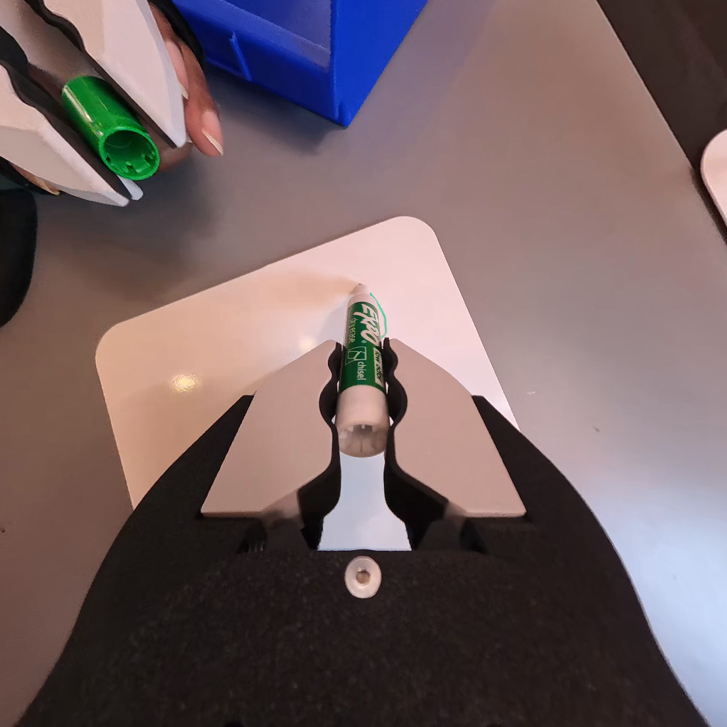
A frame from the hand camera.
What distance separates the surface at x=473, y=532 from the camera in inches?
=> 2.4 in.
the surface at x=661, y=661 or the surface at x=461, y=210 nearer to camera
=> The surface at x=661, y=661.
Depth estimate for the surface at x=712, y=653, please. I need it in inches.
=> 6.3 in.
Please give distance of the surface at x=253, y=220 from the surface at x=421, y=393. I need it in inches.
=> 6.9 in.
